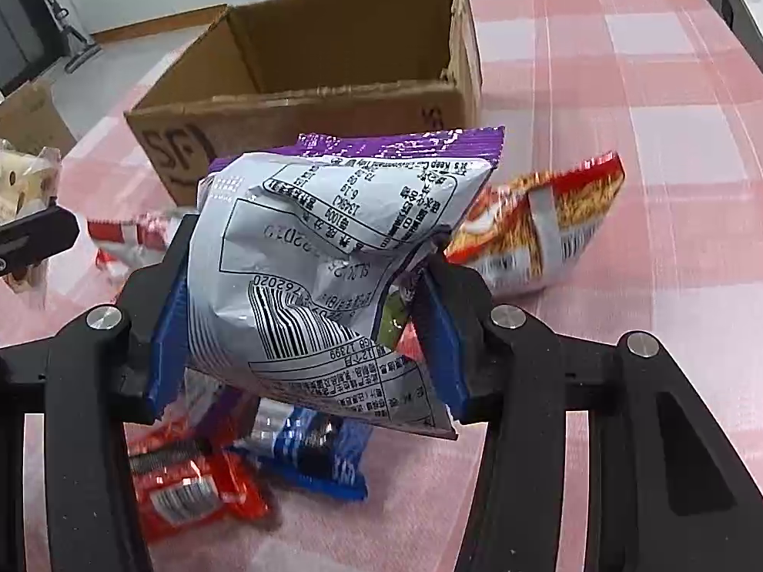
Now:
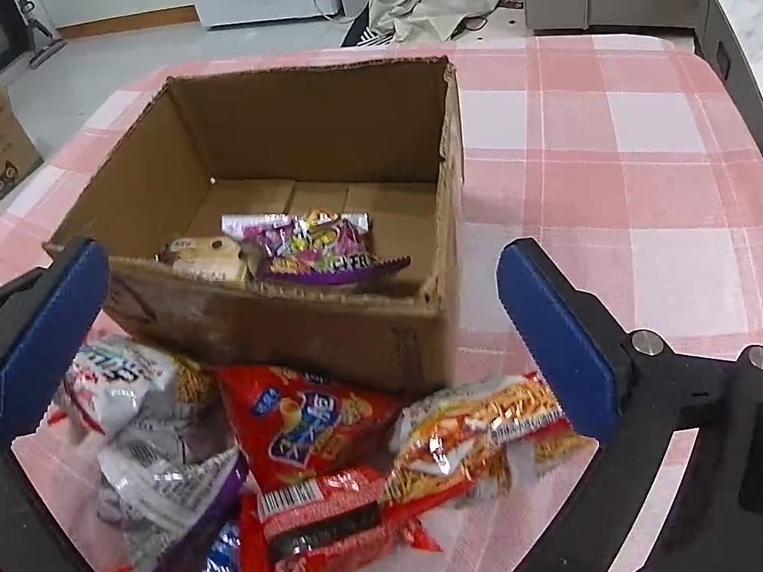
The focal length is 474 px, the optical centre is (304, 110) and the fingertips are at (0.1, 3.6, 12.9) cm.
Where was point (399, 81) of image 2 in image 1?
out of view
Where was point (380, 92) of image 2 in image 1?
[402, 0]
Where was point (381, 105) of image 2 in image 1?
[404, 9]
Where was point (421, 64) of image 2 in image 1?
out of view
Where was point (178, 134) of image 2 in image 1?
[236, 57]
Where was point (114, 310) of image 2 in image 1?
[180, 182]
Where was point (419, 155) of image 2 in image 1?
[439, 55]
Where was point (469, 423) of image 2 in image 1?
[497, 190]
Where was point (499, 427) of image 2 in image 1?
[522, 189]
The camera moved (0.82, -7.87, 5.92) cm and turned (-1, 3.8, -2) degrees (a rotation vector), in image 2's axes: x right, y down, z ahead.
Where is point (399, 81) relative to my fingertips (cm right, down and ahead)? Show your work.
Match in image 1: out of view, so can't triangulate
Estimated depth ≈ 28.6 cm
Right of the camera = (x - centre x) × depth / focal length = (399 - 304) × 28.6 / 474 = 5.7 cm
Down from the camera = (y - centre y) × depth / focal length = (81 - 110) × 28.6 / 474 = -1.7 cm
From the fingertips = (right, down, depth) - fingertips = (5.7, -1.7, 28.6) - (0.1, 3.6, 12.9) = (5.6, -5.3, 15.7) cm
Between the fingers? no
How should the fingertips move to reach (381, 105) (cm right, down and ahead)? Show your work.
Match in image 1: (404, 9)
Lens distortion: small
With the camera's turn undone = (404, 9) rotated by (1, -3.8, 2) degrees = (375, 5)
Parallax in y = 5 - 105 = -100 px
Pixels from centre = 5 - 110 = -105 px
Depth = (focal length × move down - pixels from centre × move ahead) / parallax = (474 × (-7.87) - (-105) × 5.92) / (-100) = (-3730.38 - (-621.6)) / (-100) = -3108.78 / (-100) = 31.1 cm
Right of the camera = (x - centre x) × depth / focal length = (381 - 304) × 31.1 / 474 = 5.1 cm
Down from the camera = (y - centre y) × depth / focal length = (105 - 110) × 31.1 / 474 = -0.3 cm
From the fingertips = (right, down, depth) - fingertips = (5.1, -0.3, 31.1) - (0.1, 3.6, 12.9) = (5.0, -3.9, 18.2) cm
Between the fingers? no
